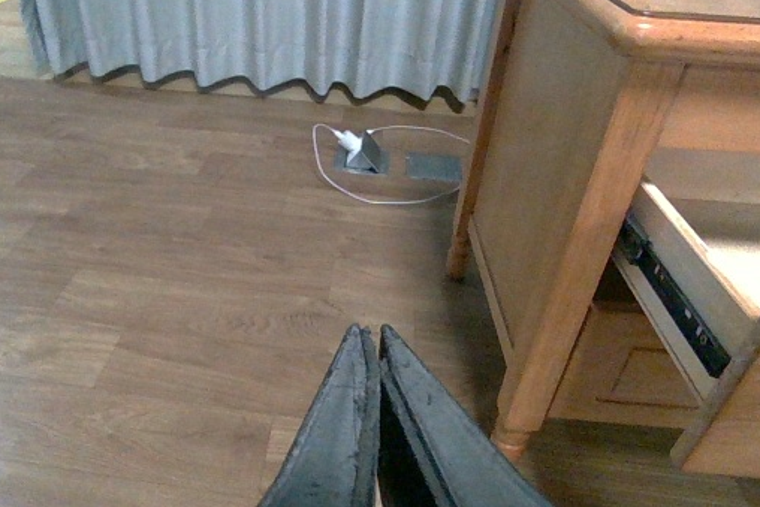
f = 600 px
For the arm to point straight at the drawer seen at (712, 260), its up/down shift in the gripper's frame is 5.4 inches down.
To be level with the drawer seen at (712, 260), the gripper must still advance 9.3 inches.
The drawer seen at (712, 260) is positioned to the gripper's right.
